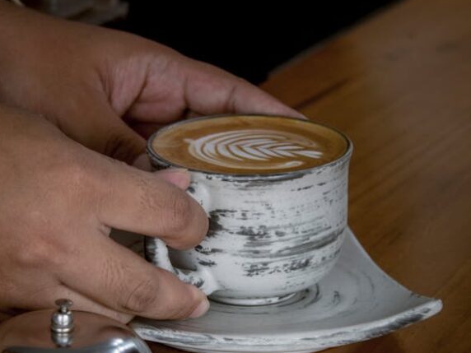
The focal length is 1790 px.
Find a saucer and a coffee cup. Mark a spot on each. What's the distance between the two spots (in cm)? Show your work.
Saucer: at (302, 315), depth ≈ 76.6 cm
Coffee cup: at (257, 204), depth ≈ 73.8 cm
Difference in the image plane ≈ 5.1 cm
Depth difference = 76.6 - 73.8 = 2.8 cm
Total distance = √(difference in the image plane² + depth difference²) = √(5.1² + 2.8²) = 5.8 cm
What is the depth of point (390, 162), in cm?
98.1
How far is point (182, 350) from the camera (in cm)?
76.6
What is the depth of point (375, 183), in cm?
95.2
